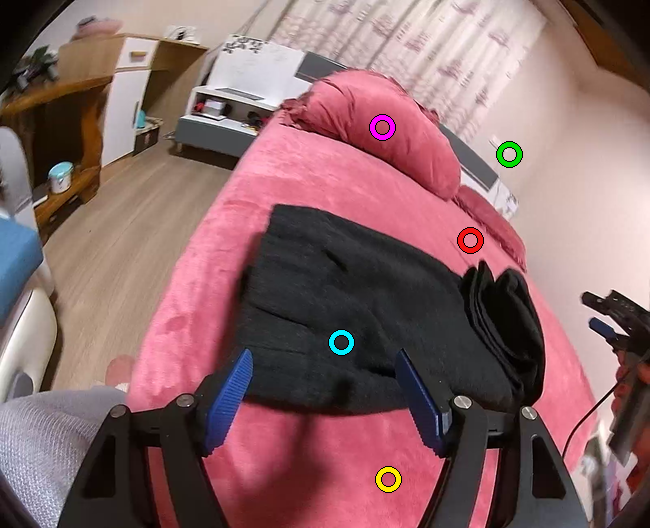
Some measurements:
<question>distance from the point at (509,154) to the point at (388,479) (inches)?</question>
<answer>about 107.3 inches</answer>
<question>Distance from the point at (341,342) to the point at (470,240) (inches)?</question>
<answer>about 30.9 inches</answer>
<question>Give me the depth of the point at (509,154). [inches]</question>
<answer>about 66.2 inches</answer>
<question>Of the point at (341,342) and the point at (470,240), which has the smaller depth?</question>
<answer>the point at (341,342)</answer>
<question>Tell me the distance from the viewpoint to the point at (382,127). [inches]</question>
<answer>about 32.9 inches</answer>
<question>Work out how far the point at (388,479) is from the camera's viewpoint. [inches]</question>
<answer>about 5.4 inches</answer>
